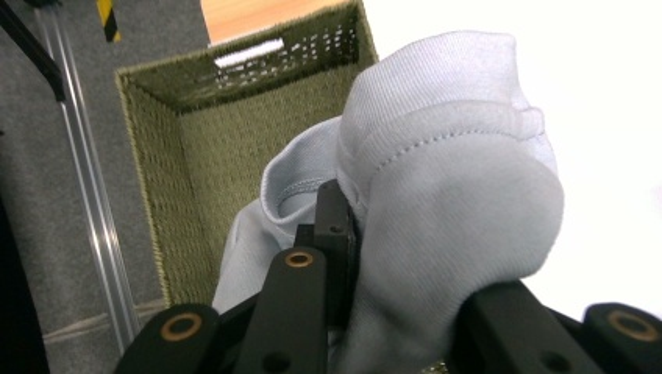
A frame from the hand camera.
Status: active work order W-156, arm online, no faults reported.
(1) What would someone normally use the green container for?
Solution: It is normally used for storing or carrying household items such as clothes.
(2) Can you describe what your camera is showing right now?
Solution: A pale bluish-grey piece of fabric with stitched seams is bunched up between the dark gripper parts at the bottom of the view. Behind it is an olive-green woven basket, with a bright white surface to the right. Grey flooring and a shiny metal rail can be seen on the left.
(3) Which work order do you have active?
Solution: The active work order is W-156.
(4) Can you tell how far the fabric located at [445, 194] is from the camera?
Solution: Roughly 2.7 inches.
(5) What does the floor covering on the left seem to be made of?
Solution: It looks like grey carpet.
